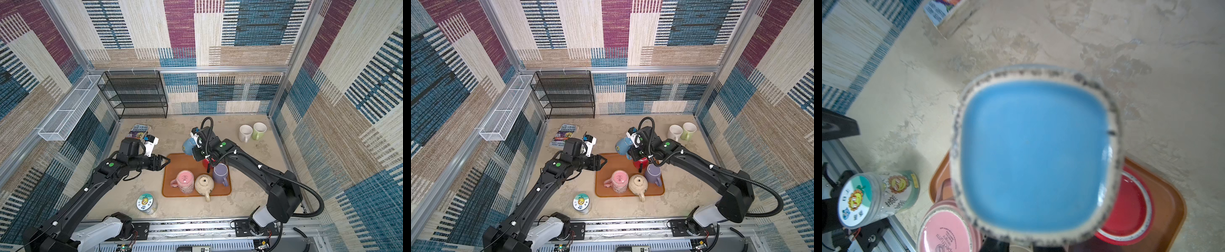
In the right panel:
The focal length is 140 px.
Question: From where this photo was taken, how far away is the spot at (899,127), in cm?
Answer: 36.4

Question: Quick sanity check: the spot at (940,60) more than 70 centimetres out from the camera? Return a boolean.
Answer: false

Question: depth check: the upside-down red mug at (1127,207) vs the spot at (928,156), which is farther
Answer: spot at (928,156)

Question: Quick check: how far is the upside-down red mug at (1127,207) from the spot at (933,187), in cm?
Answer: 34.2

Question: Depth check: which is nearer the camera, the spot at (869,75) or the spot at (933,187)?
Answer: spot at (933,187)

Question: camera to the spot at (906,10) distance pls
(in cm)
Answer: 47.4

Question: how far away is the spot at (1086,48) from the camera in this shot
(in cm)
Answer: 29.2

